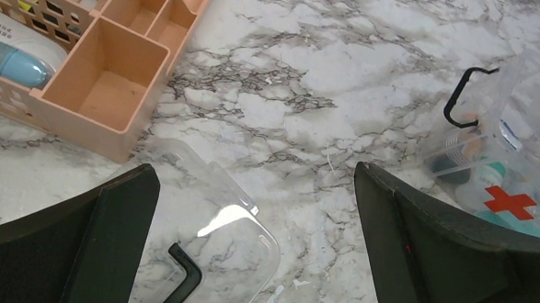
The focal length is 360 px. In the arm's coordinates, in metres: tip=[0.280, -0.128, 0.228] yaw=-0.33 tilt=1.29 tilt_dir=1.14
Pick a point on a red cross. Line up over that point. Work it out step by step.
Red cross: pixel (515, 203)
Going straight down, the gripper lands at: (185, 231)
Error right in the picture ≈ 0.356 m
Error up in the picture ≈ 0.035 m
Picture right, in the arm's axes = (cos(yaw), sin(yaw)) = (cos(-0.33), sin(-0.33)) = (0.946, -0.324)
Picture up, in the arm's axes = (-sin(yaw), cos(yaw)) = (0.324, 0.946)
Move = error right * picture right + error up * picture up = 0.356 * (0.946, -0.324) + 0.035 * (0.324, 0.946) = (0.348, -0.082) m
New position = tip + move = (0.280, -0.128) + (0.348, -0.082) = (0.628, -0.210) m
Distance to move = sqrt(0.348^2 + (-0.082)^2) = 0.358 m
Lined up to begin with (within 0.02 m)? 0.358 >= 0.02, so no
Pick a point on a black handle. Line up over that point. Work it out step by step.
Black handle: pixel (470, 71)
Going straight down, the gripper lands at: (185, 231)
Error right in the picture ≈ 0.328 m
Error up in the picture ≈ 0.199 m
Picture right, in the arm's axes = (cos(yaw), sin(yaw)) = (cos(-0.33), sin(-0.33)) = (0.946, -0.324)
Picture up, in the arm's axes = (-sin(yaw), cos(yaw)) = (0.324, 0.946)
Move = error right * picture right + error up * picture up = 0.328 * (0.946, -0.324) + 0.199 * (0.324, 0.946) = (0.375, 0.082) m
New position = tip + move = (0.280, -0.128) + (0.375, 0.082) = (0.655, -0.046) m
Distance to move = sqrt(0.375^2 + 0.082^2) = 0.384 m
Lined up to begin with (within 0.02 m)? 0.384 >= 0.02, so no
